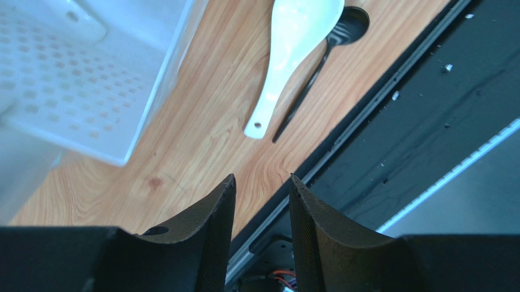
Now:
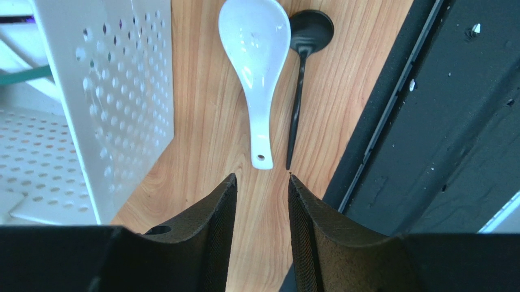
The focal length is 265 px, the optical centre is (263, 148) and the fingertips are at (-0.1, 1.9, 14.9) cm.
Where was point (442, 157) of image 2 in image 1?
[392, 157]
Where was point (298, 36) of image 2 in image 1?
[338, 25]
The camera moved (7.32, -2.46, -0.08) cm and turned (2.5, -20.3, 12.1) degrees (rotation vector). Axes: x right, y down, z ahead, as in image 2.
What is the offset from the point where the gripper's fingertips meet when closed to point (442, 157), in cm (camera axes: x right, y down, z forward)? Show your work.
Match in image 1: (392, 157)
Lens distortion: small
Without the rotation = (392, 157) rotated by (-2.5, 20.3, -12.1) degrees = (539, 126)
Disparity in x = 539 − 442 = 97 px
Pixels from centre = 539 − 263 = 276 px
Depth = (focal length × move right − pixels from centre × move ahead) / disparity = (265 × 7.32 − 276 × (-0.08)) / 97 = (1939.8 − (-22.08)) / 97 = 1961.88 / 97 = 20.2 cm
Right of the camera ≈ 13.8 cm
Down from the camera ≈ 0.7 cm
From the fingertips = (right, down, depth) − fingertips = (13.8, 0.7, 20.2) − (-0.1, 1.9, 14.9) = (13.9, -1.2, 5.3) cm
Between the fingers? no
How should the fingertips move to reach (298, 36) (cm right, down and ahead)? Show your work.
Match in image 1: (338, 25)
Lens distortion: small
Without the rotation = (338, 25) rotated by (-2.5, 20.3, -12.1) degrees = (419, -5)
Disparity in x = 419 − 298 = 121 px
Pixels from centre = 419 − 263 = 156 px
Depth = (focal length × move right − pixels from centre × move ahead) / disparity = (265 × 7.32 − 156 × (-0.08)) / 121 = (1939.8 − (-12.48)) / 121 = 1952.28 / 121 = 16.1 cm
Right of the camera = (x − centre x) × depth / focal length = (298 − 263) × 16.1 / 265 = 2.1 cm
Down from the camera = (y − centre y) × depth / focal length = (36 − 148) × 16.1 / 265 = -6.8 cm
From the fingertips = (right, down, depth) − fingertips = (2.1, -6.8, 16.1) − (-0.1, 1.9, 14.9) = (2.2, -8.7, 1.2) cm
Between the fingers? no
